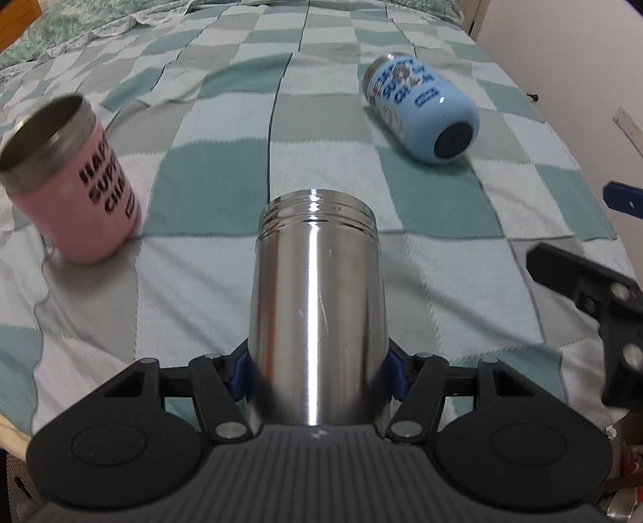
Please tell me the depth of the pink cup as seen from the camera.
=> The depth is 12.5 cm.
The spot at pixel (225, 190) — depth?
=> Roughly 22.1 cm from the viewpoint.
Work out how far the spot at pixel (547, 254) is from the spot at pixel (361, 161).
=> Just about 18.6 cm.
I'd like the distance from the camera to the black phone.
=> I can't find the black phone in this picture.
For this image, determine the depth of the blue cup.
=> Maybe 21.4 cm.
